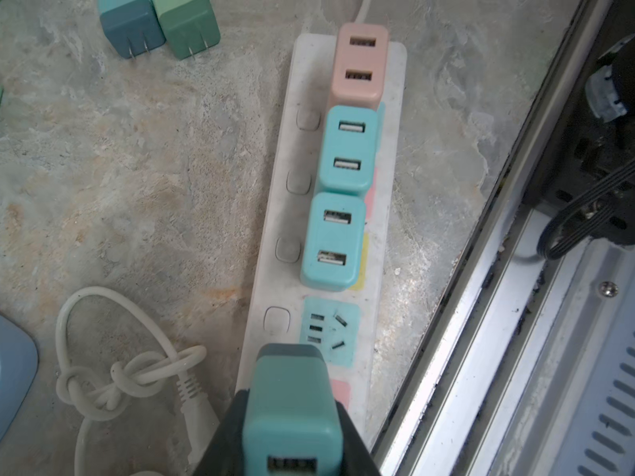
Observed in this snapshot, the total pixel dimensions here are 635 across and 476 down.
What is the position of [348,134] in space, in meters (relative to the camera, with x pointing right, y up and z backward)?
(0.014, 0.046, -0.133)

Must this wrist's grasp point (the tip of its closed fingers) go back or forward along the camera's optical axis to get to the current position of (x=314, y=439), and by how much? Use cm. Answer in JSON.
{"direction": "back", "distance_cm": 2.2}

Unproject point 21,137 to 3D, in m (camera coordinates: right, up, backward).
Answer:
(-0.249, 0.080, -0.196)

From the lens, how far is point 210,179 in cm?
20.2

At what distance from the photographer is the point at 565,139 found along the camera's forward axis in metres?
0.214

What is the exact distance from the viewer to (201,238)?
193mm

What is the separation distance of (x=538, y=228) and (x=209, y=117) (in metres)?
0.258

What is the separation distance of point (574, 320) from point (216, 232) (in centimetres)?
25.2

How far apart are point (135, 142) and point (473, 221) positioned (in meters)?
0.268

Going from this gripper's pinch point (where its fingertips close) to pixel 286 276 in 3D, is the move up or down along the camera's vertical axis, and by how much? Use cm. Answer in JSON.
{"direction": "up", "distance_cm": 3.3}

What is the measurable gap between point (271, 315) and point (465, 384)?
13.9cm

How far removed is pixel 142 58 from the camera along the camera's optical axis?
0.217 meters

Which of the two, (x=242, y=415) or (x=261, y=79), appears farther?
(x=261, y=79)

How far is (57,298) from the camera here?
0.176 m

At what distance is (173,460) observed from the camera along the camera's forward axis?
0.164 meters

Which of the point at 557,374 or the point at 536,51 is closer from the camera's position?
the point at 557,374

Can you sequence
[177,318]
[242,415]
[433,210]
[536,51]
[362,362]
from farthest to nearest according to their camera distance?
[536,51] > [433,210] > [177,318] > [362,362] > [242,415]

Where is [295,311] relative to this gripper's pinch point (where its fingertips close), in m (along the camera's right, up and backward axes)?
(-0.001, 0.014, -0.069)

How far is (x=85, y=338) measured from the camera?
0.173 meters

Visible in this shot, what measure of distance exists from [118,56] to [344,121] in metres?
0.221

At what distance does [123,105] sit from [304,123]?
0.519ft

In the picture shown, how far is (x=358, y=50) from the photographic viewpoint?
141 millimetres

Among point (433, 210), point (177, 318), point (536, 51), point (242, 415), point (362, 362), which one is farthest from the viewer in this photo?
point (536, 51)

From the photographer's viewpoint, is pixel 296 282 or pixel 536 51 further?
pixel 536 51

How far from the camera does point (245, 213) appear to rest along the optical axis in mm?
199

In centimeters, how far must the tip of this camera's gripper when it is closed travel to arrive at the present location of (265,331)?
6.8

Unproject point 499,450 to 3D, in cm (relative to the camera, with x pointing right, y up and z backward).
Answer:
(11.5, -12.7, -18.1)
